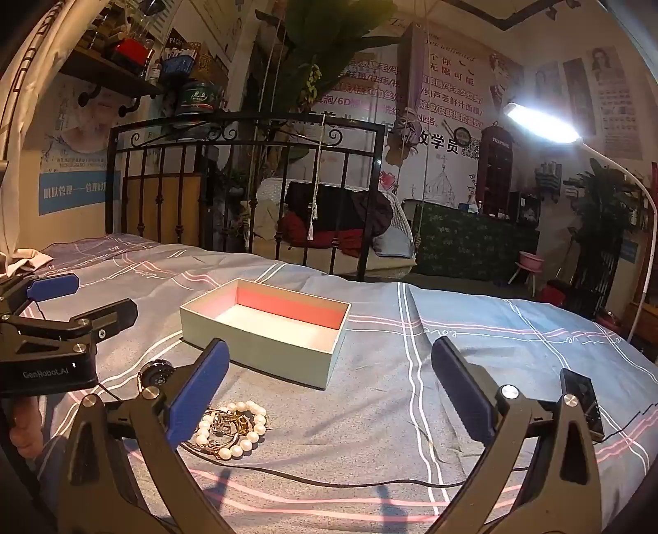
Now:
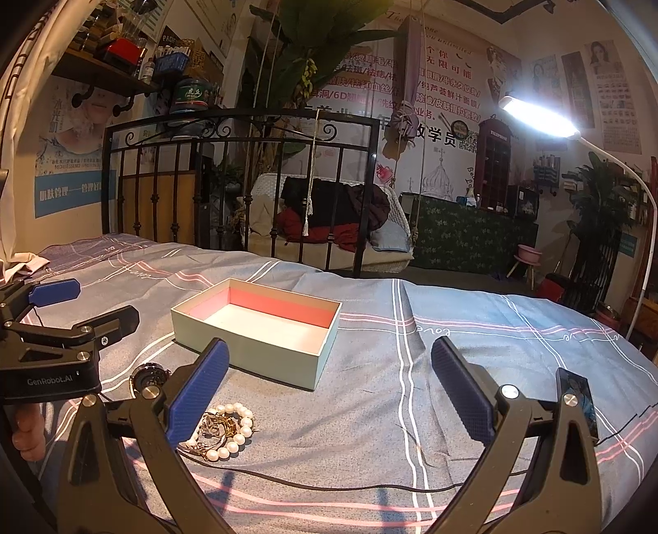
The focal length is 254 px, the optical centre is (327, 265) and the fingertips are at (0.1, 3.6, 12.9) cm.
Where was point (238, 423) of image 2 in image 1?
[251, 421]
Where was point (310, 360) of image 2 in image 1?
[324, 358]
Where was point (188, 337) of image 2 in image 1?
[196, 335]
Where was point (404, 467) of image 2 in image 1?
[419, 463]
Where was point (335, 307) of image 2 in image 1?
[344, 308]
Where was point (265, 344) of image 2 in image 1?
[279, 343]
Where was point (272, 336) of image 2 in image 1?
[285, 335]
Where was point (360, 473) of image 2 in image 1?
[376, 469]
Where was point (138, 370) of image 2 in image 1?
[146, 367]
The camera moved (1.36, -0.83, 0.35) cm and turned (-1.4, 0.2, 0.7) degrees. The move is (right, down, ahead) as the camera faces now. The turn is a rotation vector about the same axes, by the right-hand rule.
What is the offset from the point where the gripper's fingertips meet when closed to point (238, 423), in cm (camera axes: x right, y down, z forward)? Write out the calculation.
Match in image 1: (251, 421)
Lens distortion: too large to triangulate
Estimated depth ≈ 18.6 cm
Right of the camera ≈ -8.0 cm
Down from the camera ≈ 14.3 cm
Offset = (right, down, depth) - fingertips = (-8.0, 14.3, 18.6) - (0.1, 3.6, 12.9) = (-8.1, 10.7, 5.7) cm
Is that point where the fingertips would close? no
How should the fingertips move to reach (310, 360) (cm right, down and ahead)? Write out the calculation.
Match in image 1: (324, 358)
Lens distortion: too large to triangulate
Estimated depth ≈ 24.4 cm
Right of the camera ≈ -1.7 cm
Down from the camera ≈ 9.5 cm
Offset = (right, down, depth) - fingertips = (-1.7, 9.5, 24.4) - (0.1, 3.6, 12.9) = (-1.8, 5.9, 11.5) cm
Is that point where the fingertips would close? no
